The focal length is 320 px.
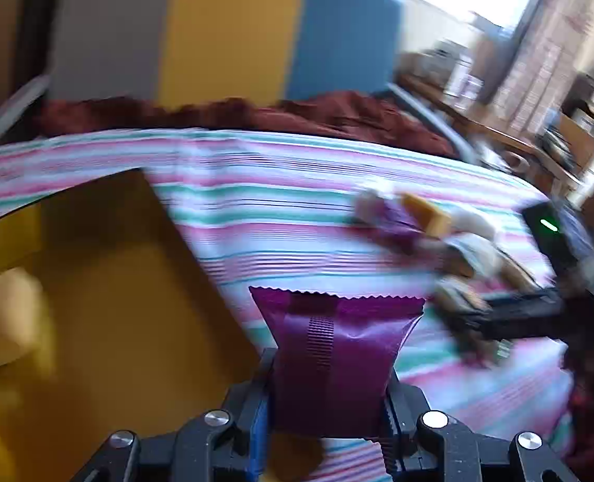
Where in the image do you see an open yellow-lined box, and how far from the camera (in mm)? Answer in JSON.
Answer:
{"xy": [106, 294], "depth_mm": 228}

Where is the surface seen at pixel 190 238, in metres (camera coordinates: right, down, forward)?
(-0.101, -0.004, 0.293)

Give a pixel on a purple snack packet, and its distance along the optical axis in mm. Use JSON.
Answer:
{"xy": [334, 357], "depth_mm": 88}

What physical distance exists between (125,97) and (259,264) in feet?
1.495

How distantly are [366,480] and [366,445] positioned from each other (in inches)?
1.02

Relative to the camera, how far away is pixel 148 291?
0.240m

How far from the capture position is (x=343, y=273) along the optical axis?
302mm

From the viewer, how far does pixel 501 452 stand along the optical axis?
0.056 meters

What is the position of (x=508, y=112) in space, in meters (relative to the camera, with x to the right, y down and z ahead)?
(1.130, -0.746, 1.383)

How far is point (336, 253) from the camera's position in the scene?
0.321m

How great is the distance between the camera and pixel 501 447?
5.9cm

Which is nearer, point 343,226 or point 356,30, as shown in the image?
point 343,226

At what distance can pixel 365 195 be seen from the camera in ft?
1.175

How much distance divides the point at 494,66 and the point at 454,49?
50.3 cm

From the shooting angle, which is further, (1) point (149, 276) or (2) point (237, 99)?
(2) point (237, 99)

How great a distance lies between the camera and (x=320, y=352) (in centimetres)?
8.9

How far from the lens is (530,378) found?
0.248 meters

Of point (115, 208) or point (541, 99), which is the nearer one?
point (115, 208)

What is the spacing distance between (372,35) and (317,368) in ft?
3.629
